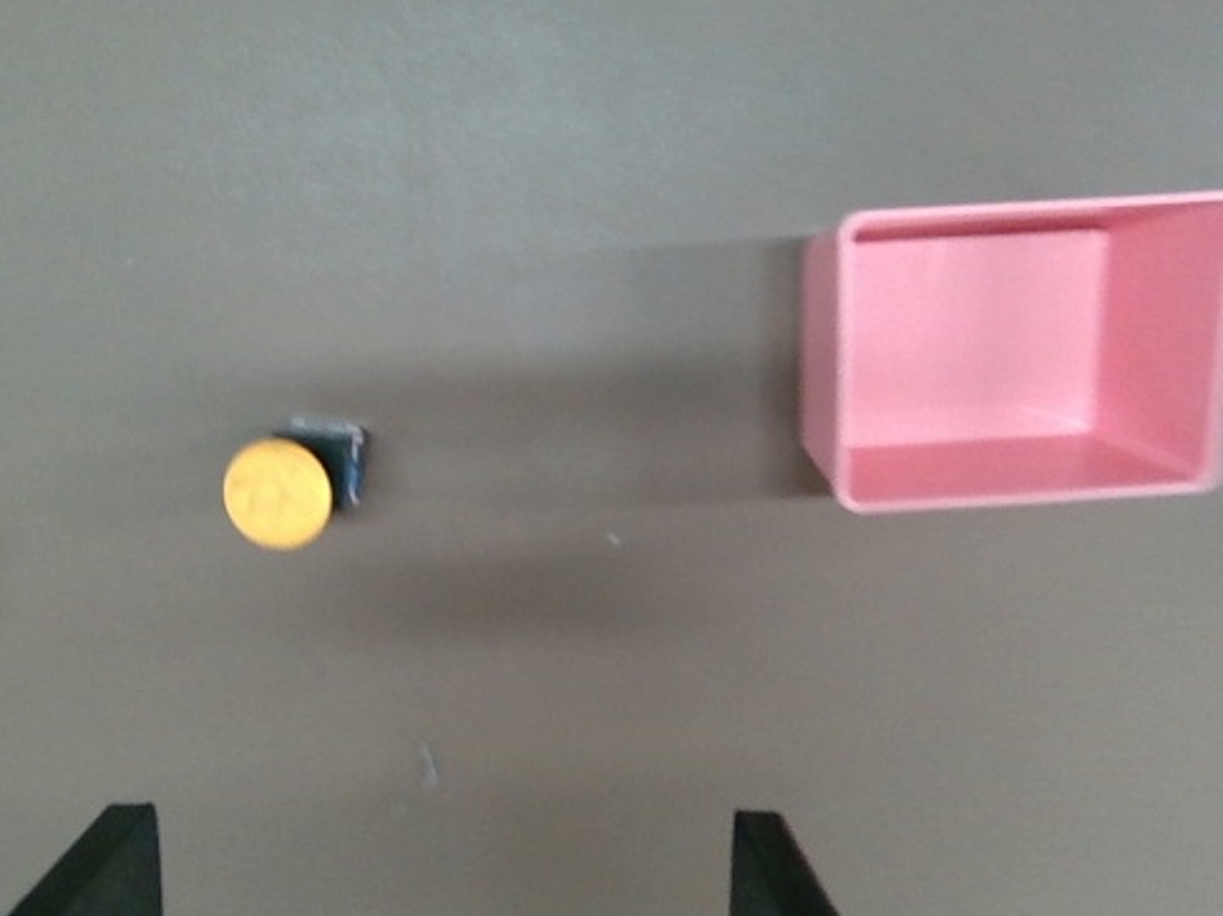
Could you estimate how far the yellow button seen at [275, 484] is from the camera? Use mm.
The yellow button seen at [275, 484] has a depth from the camera of 347 mm.
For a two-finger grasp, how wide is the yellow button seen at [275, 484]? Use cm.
The real-world width of the yellow button seen at [275, 484] is close to 3.9 cm.
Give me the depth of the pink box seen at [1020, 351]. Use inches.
From the lens, the pink box seen at [1020, 351] is about 16.5 in away.
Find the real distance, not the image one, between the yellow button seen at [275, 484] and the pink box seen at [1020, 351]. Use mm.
The distance of the yellow button seen at [275, 484] from the pink box seen at [1020, 351] is about 317 mm.
